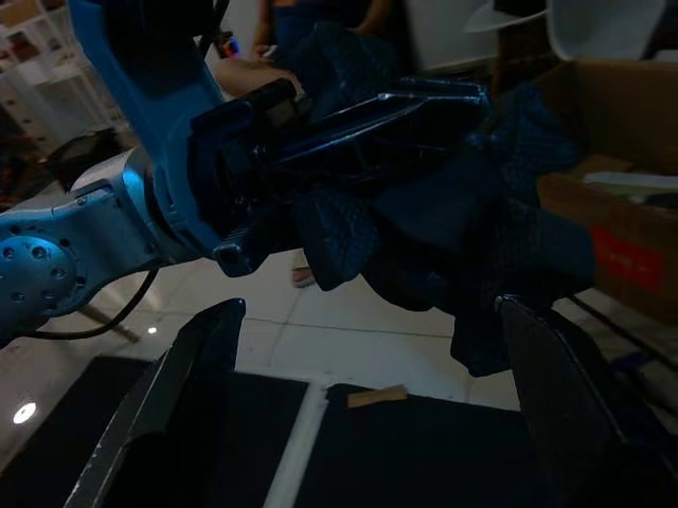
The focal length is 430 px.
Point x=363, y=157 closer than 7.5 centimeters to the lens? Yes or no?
No
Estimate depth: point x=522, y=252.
12.9 centimeters
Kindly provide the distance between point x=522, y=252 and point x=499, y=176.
2.4 centimeters
